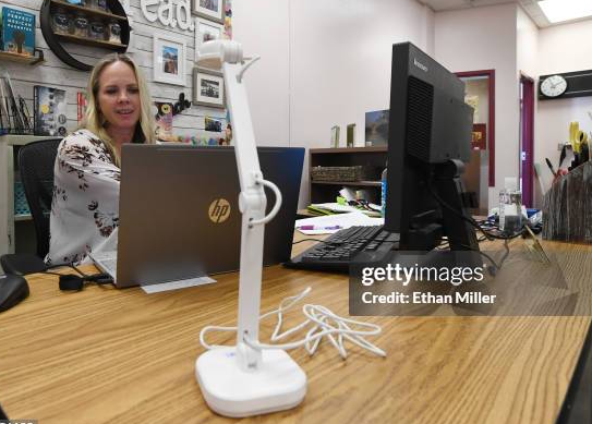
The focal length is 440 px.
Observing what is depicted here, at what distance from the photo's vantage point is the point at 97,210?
4.36ft

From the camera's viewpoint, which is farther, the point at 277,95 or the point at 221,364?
the point at 277,95

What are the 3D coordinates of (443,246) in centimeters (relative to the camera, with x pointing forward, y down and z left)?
(86, 7, -29)

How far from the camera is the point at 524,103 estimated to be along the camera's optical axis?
18.7 feet

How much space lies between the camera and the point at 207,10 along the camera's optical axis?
2.59 meters

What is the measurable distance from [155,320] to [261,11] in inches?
109

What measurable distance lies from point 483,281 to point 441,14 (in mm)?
5164

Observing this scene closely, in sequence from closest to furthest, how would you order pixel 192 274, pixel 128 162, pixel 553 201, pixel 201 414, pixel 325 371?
pixel 201 414 → pixel 325 371 → pixel 128 162 → pixel 192 274 → pixel 553 201

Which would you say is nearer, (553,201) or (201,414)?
(201,414)

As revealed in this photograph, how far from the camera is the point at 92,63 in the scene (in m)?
2.09

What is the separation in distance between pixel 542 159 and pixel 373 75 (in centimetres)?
315

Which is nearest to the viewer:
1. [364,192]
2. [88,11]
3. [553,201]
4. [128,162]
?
[128,162]

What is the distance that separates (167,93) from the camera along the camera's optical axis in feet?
7.95

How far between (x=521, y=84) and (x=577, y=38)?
107 cm

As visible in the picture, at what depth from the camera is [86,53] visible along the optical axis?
2073 millimetres

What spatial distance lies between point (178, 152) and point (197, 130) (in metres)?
1.94

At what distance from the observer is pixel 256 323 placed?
1.46 ft

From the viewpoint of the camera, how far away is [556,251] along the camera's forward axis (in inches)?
43.9

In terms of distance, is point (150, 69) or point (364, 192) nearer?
point (150, 69)

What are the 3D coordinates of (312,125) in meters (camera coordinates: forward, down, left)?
(3.42, -0.68, -0.13)

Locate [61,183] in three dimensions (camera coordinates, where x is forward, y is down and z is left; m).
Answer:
(1.35, -0.09, 0.73)

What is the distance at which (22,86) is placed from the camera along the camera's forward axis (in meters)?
1.87

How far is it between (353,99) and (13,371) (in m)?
3.71
